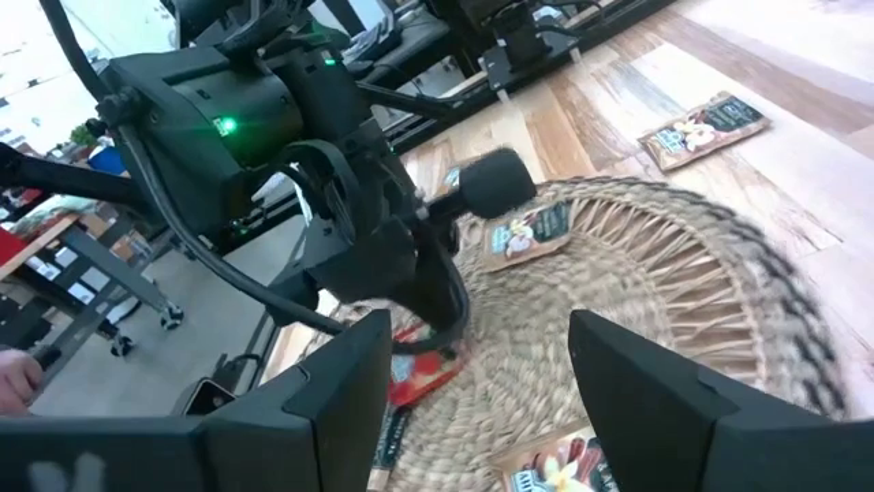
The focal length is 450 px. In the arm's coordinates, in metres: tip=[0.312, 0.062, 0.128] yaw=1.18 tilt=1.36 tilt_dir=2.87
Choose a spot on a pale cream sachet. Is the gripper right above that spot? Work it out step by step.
Pale cream sachet: at (530, 234)
Spot straight below the gripper: below the image
Error right in the image ≈ 0.000 m
Error up in the image ≈ 0.225 m
Image right, in the arm's axes = (cos(yaw), sin(yaw)) = (cos(1.18), sin(1.18)) = (0.381, 0.925)
Image up, in the arm's axes = (-sin(yaw), cos(yaw)) = (-0.925, 0.381)
Move = error right · image right + error up · image up = 0.000 · (0.381, 0.925) + 0.225 · (-0.925, 0.381) = (-0.208, 0.086) m
Goal = tip + move = (0.312, 0.062) + (-0.208, 0.086) = (0.104, 0.148) m
Distance to move = √((-0.208)² + 0.086²) = 0.225 m
Lined up (within 0.02 m)? 0.225 ≥ 0.02, so no
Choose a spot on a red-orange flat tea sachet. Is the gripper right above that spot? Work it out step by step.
Red-orange flat tea sachet: at (422, 372)
Spot straight below the gripper: below the image
Error right in the image ≈ -0.099 m
Error up in the image ≈ 0.125 m
Image right, in the arm's axes = (cos(yaw), sin(yaw)) = (cos(1.18), sin(1.18)) = (0.381, 0.925)
Image up, in the arm's axes = (-sin(yaw), cos(yaw)) = (-0.925, 0.381)
Move = error right · image right + error up · image up = -0.099 · (0.381, 0.925) + 0.125 · (-0.925, 0.381) = (-0.153, -0.044) m
Goal = tip + move = (0.312, 0.062) + (-0.153, -0.044) = (0.159, 0.018) m
Distance to move = √((-0.153)² + (-0.044)²) = 0.159 m
Lined up (within 0.02 m)? 0.159 ≥ 0.02, so no
